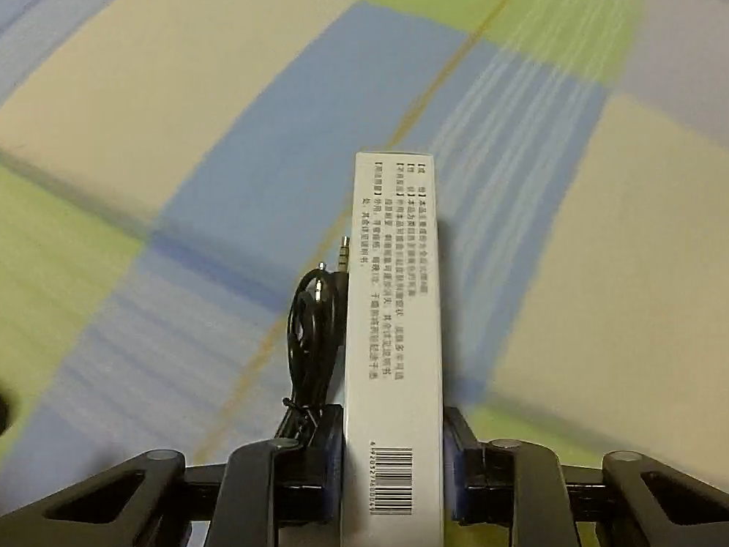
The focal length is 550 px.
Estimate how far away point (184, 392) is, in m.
0.175
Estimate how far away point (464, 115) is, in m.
0.229
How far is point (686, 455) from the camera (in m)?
0.168
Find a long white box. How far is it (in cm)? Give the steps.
Location: (394, 340)
Edges: (345, 356), (442, 356)
Apparent size = 442 − 345 = 97 px
Actual size ≈ 2.3 cm
Distance = focal length × actual size ÷ apparent size = 550 × 2.3 ÷ 97 = 13.0 cm
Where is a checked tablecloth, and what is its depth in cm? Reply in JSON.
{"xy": [174, 113], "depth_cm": 22.7}
